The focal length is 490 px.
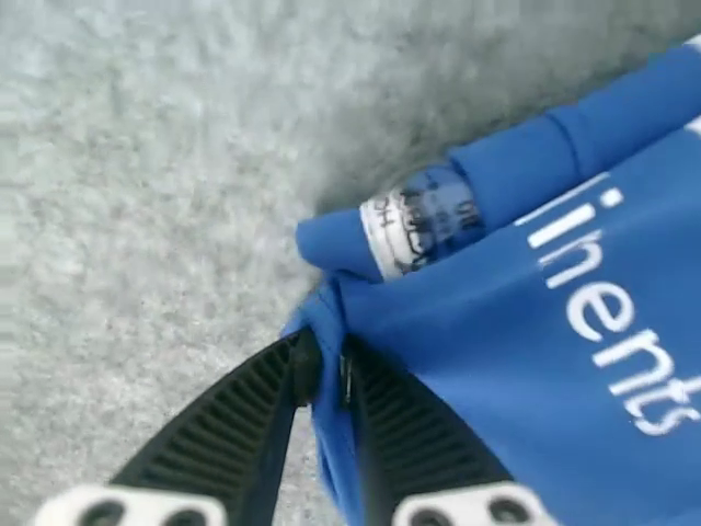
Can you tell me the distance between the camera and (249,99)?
4.37 inches

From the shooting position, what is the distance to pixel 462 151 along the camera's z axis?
10.8cm

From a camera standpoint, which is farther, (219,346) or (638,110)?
(219,346)

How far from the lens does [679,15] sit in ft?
0.333

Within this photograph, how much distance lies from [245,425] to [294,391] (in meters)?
0.021

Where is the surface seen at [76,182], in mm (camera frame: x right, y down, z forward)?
(-69, -20, 120)

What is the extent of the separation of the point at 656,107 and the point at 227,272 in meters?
0.105

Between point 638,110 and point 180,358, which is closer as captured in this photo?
point 638,110

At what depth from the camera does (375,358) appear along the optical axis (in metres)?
0.116

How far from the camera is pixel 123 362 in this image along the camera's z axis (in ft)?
0.471

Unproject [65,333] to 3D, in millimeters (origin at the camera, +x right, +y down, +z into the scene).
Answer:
(-84, 20, 140)

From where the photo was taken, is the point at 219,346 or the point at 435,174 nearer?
the point at 435,174

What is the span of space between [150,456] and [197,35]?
8.4 cm

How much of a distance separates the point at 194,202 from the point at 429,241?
59 mm

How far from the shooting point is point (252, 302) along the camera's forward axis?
0.442ft

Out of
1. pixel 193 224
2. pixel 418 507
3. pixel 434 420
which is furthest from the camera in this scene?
pixel 193 224

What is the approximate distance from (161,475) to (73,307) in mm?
76

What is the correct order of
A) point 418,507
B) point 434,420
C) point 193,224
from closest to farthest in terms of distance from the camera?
point 418,507 → point 434,420 → point 193,224

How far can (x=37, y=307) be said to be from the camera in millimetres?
136

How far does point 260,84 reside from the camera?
0.109 m

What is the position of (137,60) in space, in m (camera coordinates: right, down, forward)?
(-0.049, -0.044, 0.108)

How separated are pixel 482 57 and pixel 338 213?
0.046 meters

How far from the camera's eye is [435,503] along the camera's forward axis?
0.247 ft
